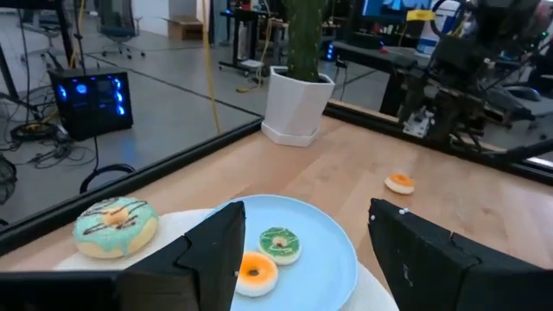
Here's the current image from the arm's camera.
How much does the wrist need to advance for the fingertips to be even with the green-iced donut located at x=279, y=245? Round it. ~17 cm.
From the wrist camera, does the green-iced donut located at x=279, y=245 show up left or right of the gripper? Left.
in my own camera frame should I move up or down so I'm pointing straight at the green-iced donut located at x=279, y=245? Down.
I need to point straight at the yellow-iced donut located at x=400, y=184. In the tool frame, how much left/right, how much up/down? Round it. 20 cm to the right, 15 cm down.
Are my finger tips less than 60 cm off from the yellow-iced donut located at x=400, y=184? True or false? True.
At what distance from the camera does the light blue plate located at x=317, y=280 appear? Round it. ~31 cm.
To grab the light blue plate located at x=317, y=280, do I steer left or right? Right.
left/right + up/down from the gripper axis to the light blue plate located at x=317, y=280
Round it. 3 cm to the right, 18 cm down.
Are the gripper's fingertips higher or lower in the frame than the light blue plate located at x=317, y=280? Higher.
